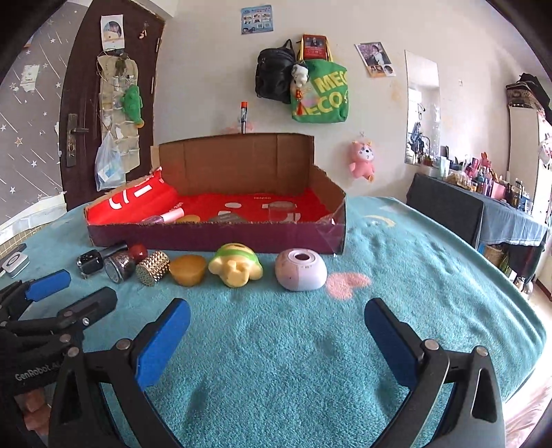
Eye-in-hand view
Operator: If you scanned the image starting at its left edge, which would you reach last, the green-yellow toy or the studded gold cylinder at x=153, y=269?
Robot: The green-yellow toy.
Operator: Moving sideways at a steady speed, the red-capped jar would exit the picture quickest by heading which way, left or right?
Robot: Left.
Operator: Imagine showing someone this image flipped left-to-right; which object would they see farther left, the studded gold cylinder at x=153, y=269 or the green-yellow toy?
Robot: The green-yellow toy.
Operator: If I nudge the red-capped jar closer to the pink dome, which way does it travel in the photo, left or right?
Robot: Right.
Operator: If the arm must stay on the far side of the pink dome from the amber puck, which side of the pink dome should it be on, right or left?
Robot: Right.
